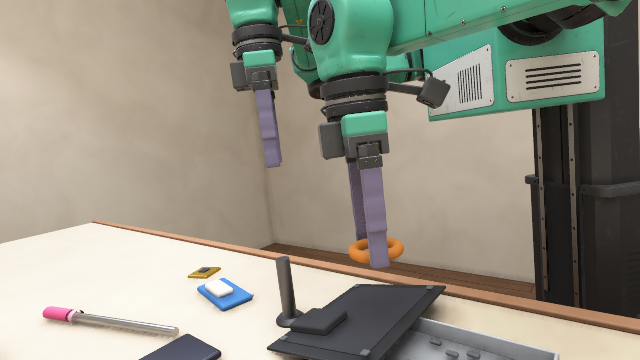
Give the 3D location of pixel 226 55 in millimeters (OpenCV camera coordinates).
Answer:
(-852, -1135, 3129)

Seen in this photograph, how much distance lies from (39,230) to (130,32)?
1.482 metres

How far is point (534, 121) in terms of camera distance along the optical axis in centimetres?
67.0

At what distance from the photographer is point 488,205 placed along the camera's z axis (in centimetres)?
213.7

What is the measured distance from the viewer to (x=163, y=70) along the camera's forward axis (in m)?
2.688

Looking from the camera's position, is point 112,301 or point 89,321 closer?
point 89,321

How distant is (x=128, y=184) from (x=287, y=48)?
5.528 ft

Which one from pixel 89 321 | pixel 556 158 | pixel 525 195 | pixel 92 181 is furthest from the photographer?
pixel 92 181

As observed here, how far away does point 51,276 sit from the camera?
744 millimetres

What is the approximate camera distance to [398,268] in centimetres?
250.4

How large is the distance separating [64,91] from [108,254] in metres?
1.888

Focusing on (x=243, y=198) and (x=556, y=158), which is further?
(x=243, y=198)

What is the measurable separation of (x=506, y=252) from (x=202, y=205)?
231.0 cm

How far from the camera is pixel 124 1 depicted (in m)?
2.479

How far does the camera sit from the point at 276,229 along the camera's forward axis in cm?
348.6

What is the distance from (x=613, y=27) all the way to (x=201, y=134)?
2.821 m

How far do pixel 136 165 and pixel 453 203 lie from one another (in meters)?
2.264

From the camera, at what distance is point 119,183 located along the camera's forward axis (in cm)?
243.8

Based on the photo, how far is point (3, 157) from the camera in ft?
6.484

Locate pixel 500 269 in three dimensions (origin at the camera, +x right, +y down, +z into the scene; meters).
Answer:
(1.133, 0.562, 2.156)

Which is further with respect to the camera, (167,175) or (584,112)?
(167,175)

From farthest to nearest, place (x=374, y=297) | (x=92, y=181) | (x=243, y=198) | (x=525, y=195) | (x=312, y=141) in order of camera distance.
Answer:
1. (x=243, y=198)
2. (x=312, y=141)
3. (x=92, y=181)
4. (x=525, y=195)
5. (x=374, y=297)

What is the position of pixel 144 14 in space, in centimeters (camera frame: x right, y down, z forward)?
(-132.1, -124.6, 258.4)
